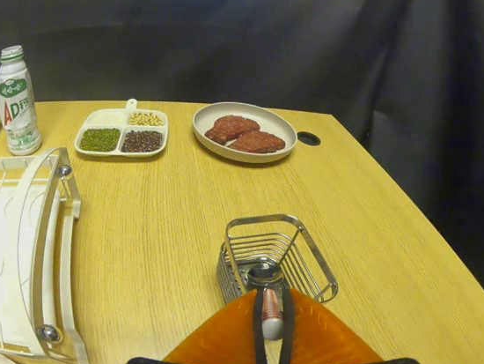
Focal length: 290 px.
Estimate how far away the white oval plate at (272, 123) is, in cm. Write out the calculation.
Actual size ~ 20.1 cm
Edge pixels: (193, 122), (295, 143)
Apparent size = sqrt((295 - 193)**2 + (143 - 122)**2) = 104 px
Distance = focal length * actual size / apparent size = 290 * 20.1 / 104 = 56.0 cm
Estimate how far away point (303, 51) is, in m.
0.76
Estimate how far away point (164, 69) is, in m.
0.64
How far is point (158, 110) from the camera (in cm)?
55.4
